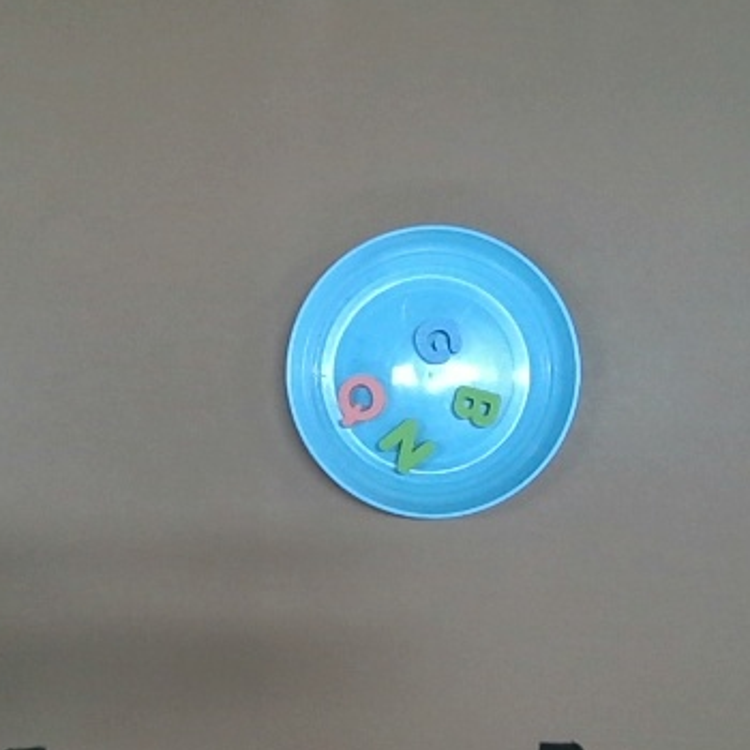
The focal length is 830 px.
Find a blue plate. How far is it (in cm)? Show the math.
Location: (431, 358)
Endpoints: (288, 371), (579, 371)
Apparent size = 579 - 288 = 291 px
Actual size ≈ 19.8 cm
Distance = focal length * actual size / apparent size = 830 * 19.8 / 291 = 56.5 cm
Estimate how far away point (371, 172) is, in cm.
58.7
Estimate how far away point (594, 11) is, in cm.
57.7
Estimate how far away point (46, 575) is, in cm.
60.1
